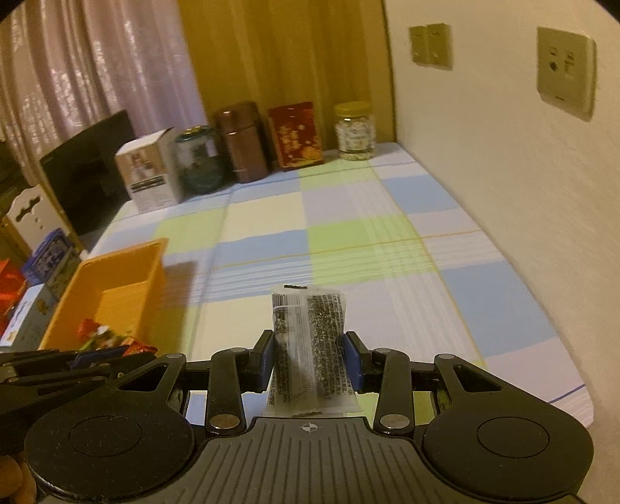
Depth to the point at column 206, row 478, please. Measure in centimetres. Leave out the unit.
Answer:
3.9
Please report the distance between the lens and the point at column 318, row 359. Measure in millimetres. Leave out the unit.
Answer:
131
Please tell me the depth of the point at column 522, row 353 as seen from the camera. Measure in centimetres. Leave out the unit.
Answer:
25.7
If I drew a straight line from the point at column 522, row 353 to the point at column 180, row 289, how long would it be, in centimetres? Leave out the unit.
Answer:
50.0
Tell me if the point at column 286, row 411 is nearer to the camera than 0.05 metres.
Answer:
No
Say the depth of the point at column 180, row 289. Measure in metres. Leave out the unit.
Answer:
0.445
